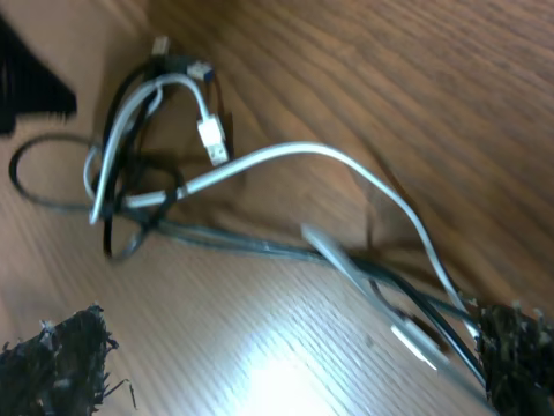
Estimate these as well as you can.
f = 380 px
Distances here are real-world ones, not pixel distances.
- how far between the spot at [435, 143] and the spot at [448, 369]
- About 10.6 centimetres
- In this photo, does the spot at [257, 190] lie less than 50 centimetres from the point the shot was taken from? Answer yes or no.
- Yes
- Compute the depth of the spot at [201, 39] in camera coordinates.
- About 25.3 centimetres
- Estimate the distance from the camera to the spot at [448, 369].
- About 16.7 centimetres
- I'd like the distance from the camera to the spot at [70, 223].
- About 27.8 centimetres
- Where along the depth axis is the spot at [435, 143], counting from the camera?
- About 18.3 centimetres
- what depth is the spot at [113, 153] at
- About 25.6 centimetres
